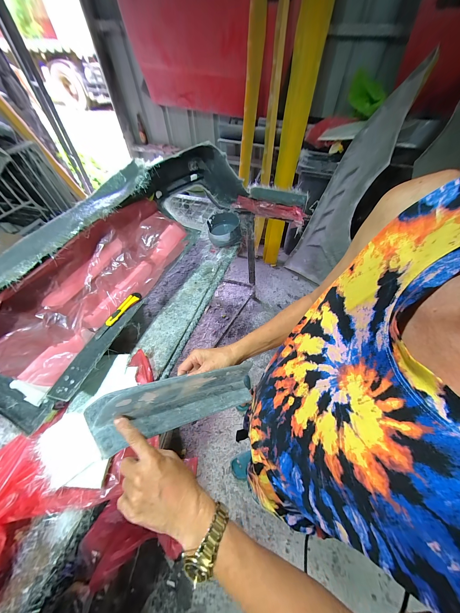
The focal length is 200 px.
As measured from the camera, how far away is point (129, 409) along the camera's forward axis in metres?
0.312

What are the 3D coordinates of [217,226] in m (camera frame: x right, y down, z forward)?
(-0.068, -0.430, 1.078)

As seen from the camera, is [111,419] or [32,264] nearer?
[111,419]

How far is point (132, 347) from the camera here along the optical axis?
74.8 cm

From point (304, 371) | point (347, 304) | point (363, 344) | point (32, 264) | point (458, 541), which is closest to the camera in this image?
point (458, 541)

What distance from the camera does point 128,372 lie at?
2.089 feet

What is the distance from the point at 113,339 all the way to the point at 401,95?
1796mm

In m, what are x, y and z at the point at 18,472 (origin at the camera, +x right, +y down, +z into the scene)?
(-0.512, 0.401, 0.487)

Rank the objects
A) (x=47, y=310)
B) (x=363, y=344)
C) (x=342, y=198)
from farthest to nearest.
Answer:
1. (x=342, y=198)
2. (x=47, y=310)
3. (x=363, y=344)

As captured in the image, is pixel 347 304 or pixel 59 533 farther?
pixel 59 533

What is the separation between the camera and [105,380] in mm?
624

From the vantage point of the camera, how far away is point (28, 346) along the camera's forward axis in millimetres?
566

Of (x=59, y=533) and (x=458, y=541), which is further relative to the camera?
(x=59, y=533)

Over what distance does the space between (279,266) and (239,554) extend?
198.4 cm

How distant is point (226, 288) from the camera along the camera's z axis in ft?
6.151

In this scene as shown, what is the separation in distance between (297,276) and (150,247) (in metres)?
1.441

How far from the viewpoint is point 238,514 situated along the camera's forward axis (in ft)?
3.249

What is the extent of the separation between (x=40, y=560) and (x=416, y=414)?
78.1 centimetres

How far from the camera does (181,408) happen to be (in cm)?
34.8

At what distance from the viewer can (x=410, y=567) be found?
15.6 cm

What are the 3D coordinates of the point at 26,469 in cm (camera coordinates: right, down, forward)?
(-50.1, 40.2, 49.6)

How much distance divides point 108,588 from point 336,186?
7.942 ft

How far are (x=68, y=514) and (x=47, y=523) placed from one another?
0.053 meters
